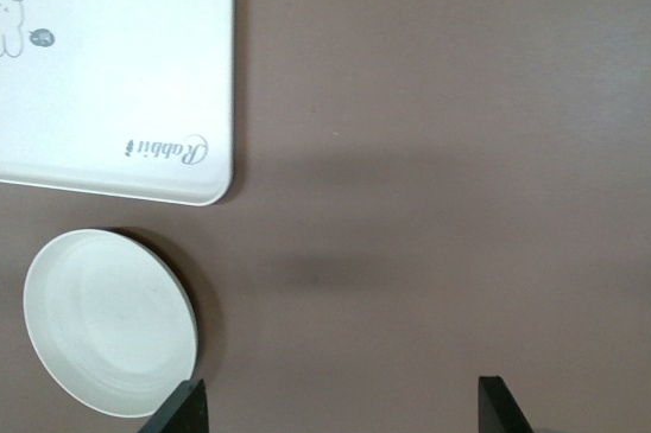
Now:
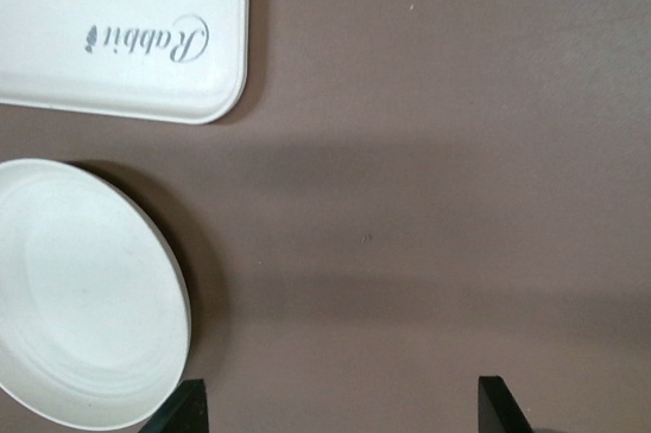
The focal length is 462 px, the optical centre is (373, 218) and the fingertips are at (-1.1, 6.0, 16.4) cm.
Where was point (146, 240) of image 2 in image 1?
[165, 281]
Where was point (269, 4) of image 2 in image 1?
[246, 128]
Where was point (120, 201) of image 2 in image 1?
[147, 254]
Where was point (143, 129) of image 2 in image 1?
[164, 209]
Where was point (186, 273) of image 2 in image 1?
[194, 304]
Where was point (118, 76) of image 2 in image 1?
[147, 172]
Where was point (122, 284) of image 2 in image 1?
[149, 312]
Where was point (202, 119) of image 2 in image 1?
[204, 202]
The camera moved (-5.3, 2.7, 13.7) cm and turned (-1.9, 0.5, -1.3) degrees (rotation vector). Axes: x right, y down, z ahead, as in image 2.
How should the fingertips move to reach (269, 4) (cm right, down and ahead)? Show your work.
Same point in image 1: (246, 128)
Lens distortion: small
Without the rotation = (246, 128) rotated by (1.9, -0.5, 1.3) degrees = (243, 109)
Disparity in y = 109 - 4 = 105 px
Pixels from centre = 109 - 218 = -109 px
Depth = (focal length × move down - pixels from centre × move ahead) / disparity = (462 × 2.7 - (-109) × 13.7) / 105 = (1247.4 - (-1493.3)) / 105 = 2740.7 / 105 = 26.1 cm
Right of the camera ≈ -6.0 cm
Down from the camera ≈ -12.3 cm
From the fingertips = (right, down, depth) - fingertips = (-6.0, -12.3, 26.1) - (-1.1, 6.0, 16.4) = (-4.9, -18.3, 9.7) cm
Between the fingers? no
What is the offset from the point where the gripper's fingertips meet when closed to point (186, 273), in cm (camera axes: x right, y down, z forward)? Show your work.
Same point in image 1: (194, 304)
Lens distortion: small
Without the rotation = (194, 304) rotated by (1.9, -0.5, 1.3) degrees = (189, 284)
Disparity in y = 284 - 273 = 11 px
Pixels from centre = 284 - 218 = 66 px
Depth = (focal length × move down - pixels from centre × move ahead) / disparity = (462 × 2.7 - 66 × 13.7) / 11 = (1247.4 - 904.2) / 11 = 343.2 / 11 = 31.2 cm
Right of the camera ≈ -12.8 cm
Down from the camera ≈ 3.8 cm
From the fingertips = (right, down, depth) - fingertips = (-12.8, 3.8, 31.2) - (-1.1, 6.0, 16.4) = (-11.7, -2.2, 14.8) cm
Between the fingers? no
